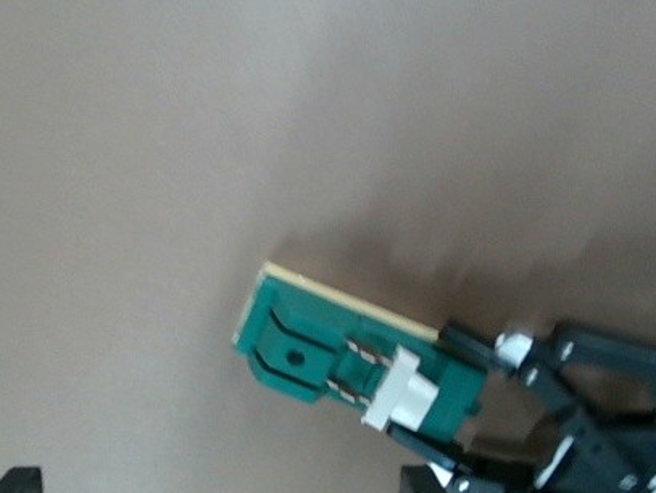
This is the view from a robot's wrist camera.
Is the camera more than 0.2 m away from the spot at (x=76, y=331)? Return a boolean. True
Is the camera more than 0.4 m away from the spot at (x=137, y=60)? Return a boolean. False
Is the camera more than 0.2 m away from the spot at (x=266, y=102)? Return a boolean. True
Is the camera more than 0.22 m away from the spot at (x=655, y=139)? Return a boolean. True
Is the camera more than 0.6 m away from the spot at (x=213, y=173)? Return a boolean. False
